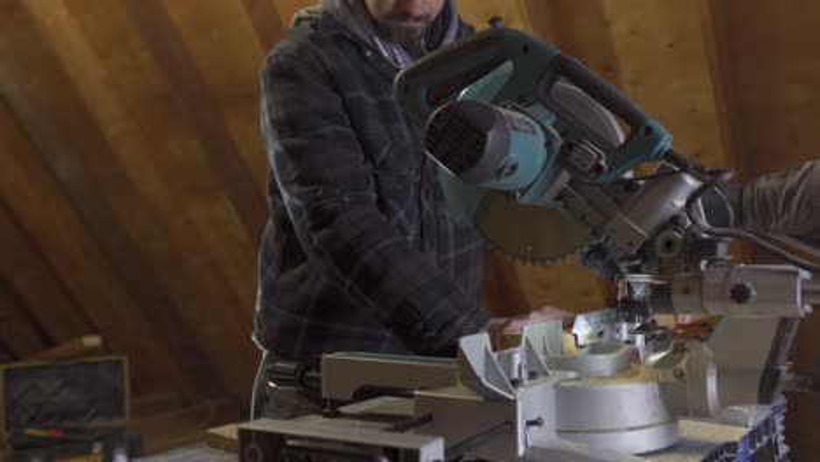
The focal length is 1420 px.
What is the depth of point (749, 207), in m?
1.89
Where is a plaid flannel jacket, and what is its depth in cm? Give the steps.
Location: (356, 210)
Opposite edges: (307, 25), (388, 350)
Apparent size = √((388 − 307)² + (350 − 25)²) = 335 px
True size ≈ 53.7 cm
Depth = focal length × true size / apparent size = 1420 × 53.7 / 335 = 227.6 cm
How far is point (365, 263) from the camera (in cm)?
207.8
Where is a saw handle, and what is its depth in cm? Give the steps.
Location: (528, 88)
Opposite edges: (419, 60), (668, 133)
Apparent size = √((668 − 419)² + (133 − 60)²) = 259 px
True size ≈ 34.9 cm
Depth = focal length × true size / apparent size = 1420 × 34.9 / 259 = 191.3 cm
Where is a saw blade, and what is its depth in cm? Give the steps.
Location: (544, 221)
Opposite edges: (514, 258), (594, 102)
Apparent size = √((594 − 514)² + (258 − 102)²) = 175 px
True size ≈ 23.4 cm
Depth = focal length × true size / apparent size = 1420 × 23.4 / 175 = 189.9 cm
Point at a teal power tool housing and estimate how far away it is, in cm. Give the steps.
Location: (540, 151)
Opposite edges: (417, 63), (656, 231)
Apparent size = √((656 − 417)² + (231 − 63)²) = 292 px
True size ≈ 38.0 cm
Depth = focal length × true size / apparent size = 1420 × 38.0 / 292 = 184.8 cm
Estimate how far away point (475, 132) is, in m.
1.78
